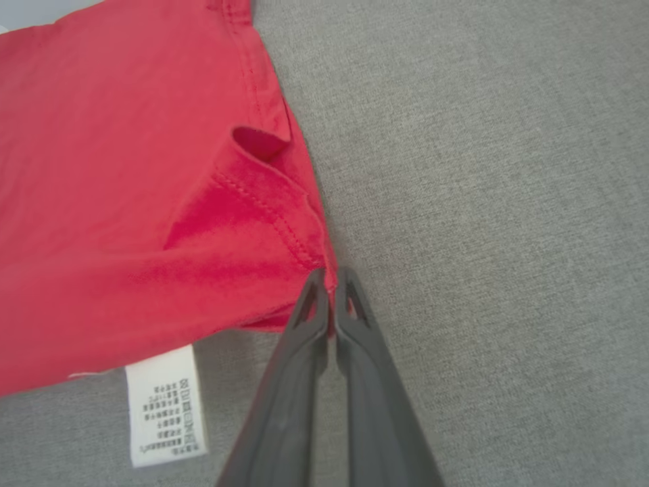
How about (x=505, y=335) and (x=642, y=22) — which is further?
(x=642, y=22)

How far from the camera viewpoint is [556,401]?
11.1cm

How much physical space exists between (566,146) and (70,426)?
0.260 meters

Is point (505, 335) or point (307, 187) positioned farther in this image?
point (307, 187)

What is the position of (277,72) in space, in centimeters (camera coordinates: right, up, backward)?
(-2.7, 9.8, -19.7)

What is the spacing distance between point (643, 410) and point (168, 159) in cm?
23.7

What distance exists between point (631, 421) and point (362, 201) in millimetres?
134

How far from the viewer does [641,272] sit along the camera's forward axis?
118 mm

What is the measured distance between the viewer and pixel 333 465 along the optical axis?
0.120 meters

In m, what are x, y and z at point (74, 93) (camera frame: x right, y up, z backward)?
(-0.158, 0.095, -0.219)

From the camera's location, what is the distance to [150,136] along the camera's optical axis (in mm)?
192

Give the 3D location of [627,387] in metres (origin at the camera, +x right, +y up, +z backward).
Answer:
(0.111, -0.052, -0.107)

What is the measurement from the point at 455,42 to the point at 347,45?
2.31 inches

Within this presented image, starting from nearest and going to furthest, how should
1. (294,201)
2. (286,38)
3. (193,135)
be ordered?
(294,201)
(193,135)
(286,38)

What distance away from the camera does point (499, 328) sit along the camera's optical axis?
12.3 centimetres

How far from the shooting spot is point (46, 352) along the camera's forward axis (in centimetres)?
14.2

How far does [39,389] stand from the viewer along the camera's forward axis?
0.158 meters

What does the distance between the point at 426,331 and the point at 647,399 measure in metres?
0.082

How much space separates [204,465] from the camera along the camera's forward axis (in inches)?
5.09

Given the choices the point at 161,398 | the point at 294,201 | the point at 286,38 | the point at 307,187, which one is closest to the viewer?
the point at 161,398

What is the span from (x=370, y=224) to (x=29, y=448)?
19.4 centimetres

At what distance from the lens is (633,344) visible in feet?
0.364
